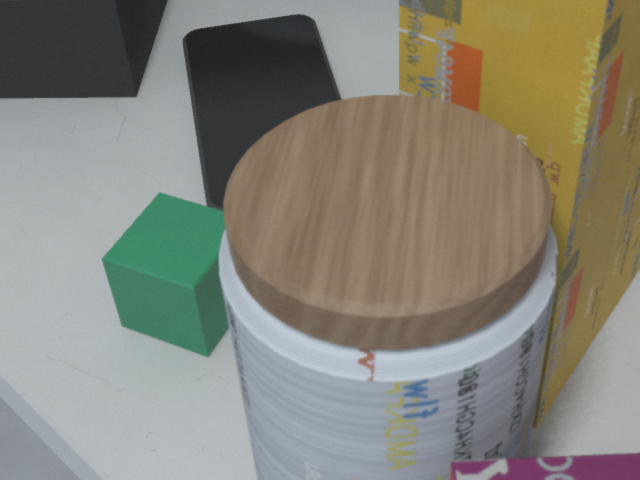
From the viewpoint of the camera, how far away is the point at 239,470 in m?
0.34

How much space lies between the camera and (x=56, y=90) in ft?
1.63

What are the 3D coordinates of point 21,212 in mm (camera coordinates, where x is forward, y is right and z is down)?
(441, -133, -12)

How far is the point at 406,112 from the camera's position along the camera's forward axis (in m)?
0.26

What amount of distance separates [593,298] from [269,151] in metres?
0.15

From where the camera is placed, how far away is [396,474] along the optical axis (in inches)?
9.76

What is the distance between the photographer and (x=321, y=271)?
0.719 ft

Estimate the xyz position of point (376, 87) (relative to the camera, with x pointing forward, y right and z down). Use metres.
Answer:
(0.493, 0.028, -0.076)

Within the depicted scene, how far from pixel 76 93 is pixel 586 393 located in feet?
0.95

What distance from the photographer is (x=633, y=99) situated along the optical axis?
281 millimetres

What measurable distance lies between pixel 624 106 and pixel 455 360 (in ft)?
0.33

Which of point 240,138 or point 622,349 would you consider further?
point 240,138

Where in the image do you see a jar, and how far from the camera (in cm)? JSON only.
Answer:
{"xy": [387, 290], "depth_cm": 21.4}

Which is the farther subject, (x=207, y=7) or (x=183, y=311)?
(x=207, y=7)

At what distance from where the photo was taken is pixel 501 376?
0.767 feet

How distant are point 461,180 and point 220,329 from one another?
165 mm

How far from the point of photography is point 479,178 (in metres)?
0.24

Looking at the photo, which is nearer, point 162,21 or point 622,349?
point 622,349
